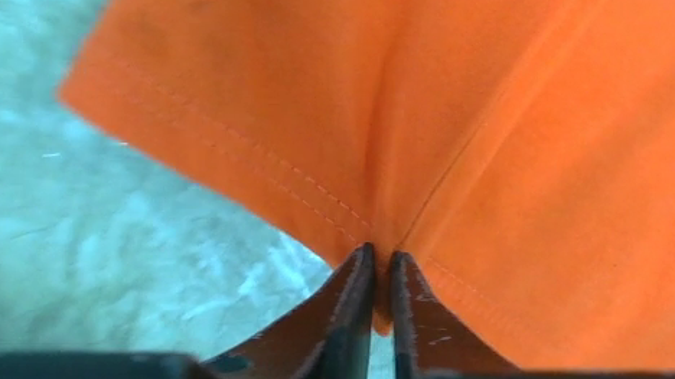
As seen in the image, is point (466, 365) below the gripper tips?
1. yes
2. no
1
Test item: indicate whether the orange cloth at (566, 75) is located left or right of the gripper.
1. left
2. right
2
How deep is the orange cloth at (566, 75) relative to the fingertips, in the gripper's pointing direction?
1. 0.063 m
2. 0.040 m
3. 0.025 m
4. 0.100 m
1
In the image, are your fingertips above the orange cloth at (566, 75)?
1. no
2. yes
1
